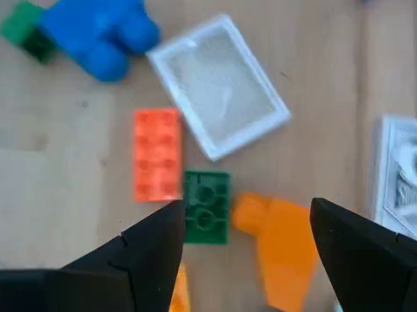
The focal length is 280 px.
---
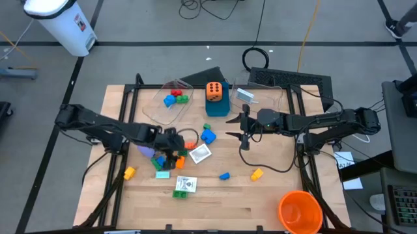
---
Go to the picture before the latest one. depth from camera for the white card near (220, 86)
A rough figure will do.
20cm
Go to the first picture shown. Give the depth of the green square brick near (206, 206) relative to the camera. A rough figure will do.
18cm
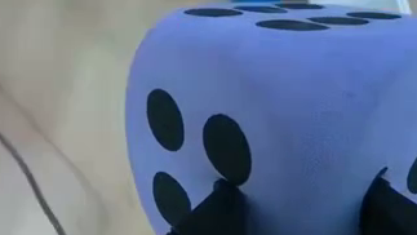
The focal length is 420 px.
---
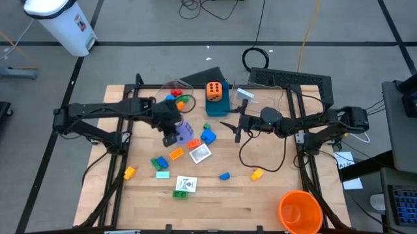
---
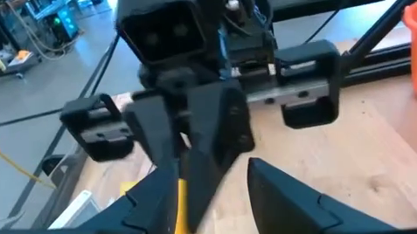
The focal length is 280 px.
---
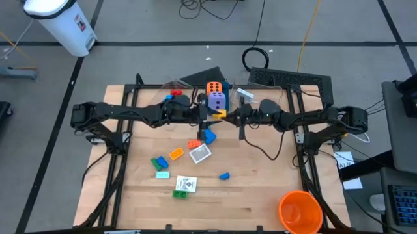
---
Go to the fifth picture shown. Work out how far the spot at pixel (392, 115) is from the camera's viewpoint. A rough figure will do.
46cm
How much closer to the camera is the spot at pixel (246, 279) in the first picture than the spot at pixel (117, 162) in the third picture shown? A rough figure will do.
7cm
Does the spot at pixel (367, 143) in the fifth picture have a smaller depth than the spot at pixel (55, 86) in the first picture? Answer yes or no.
No
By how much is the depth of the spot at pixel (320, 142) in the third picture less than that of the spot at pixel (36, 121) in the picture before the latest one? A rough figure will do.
251cm
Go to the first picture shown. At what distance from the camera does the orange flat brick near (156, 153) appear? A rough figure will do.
19cm
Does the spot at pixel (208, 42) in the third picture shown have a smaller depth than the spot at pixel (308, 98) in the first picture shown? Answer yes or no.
Yes
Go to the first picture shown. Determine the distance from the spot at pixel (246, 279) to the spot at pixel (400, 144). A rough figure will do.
14cm
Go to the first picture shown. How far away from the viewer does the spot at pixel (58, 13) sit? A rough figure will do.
19cm
